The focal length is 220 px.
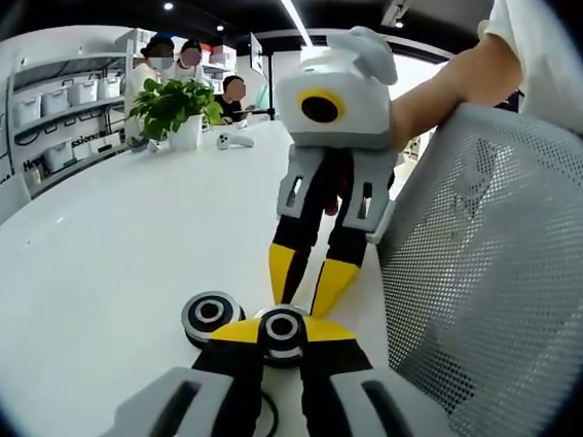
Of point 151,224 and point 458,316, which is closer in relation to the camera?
point 458,316

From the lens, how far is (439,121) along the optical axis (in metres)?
0.189

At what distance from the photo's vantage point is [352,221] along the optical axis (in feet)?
0.455

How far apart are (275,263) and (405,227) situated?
14.7cm

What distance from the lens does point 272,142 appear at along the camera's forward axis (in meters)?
0.777

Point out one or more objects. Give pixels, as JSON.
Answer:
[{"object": "light strip", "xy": [289, 6]}]

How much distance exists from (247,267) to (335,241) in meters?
0.094

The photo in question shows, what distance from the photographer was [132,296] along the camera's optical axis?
0.147 meters

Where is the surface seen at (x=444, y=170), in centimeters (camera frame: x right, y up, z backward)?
(15.5, 4.9, -17.6)

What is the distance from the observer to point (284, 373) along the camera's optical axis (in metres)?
0.108

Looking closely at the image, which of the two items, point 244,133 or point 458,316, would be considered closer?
point 458,316

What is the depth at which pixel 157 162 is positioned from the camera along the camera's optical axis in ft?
1.892

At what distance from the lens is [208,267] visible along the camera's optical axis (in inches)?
7.51

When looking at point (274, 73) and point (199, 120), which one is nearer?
point (199, 120)

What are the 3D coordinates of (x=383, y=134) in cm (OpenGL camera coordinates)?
(5.8, 5.3, -12.1)

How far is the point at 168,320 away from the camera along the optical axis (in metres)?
0.134

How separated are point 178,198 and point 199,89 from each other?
21.50 inches

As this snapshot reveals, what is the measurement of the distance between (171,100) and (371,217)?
0.752 metres
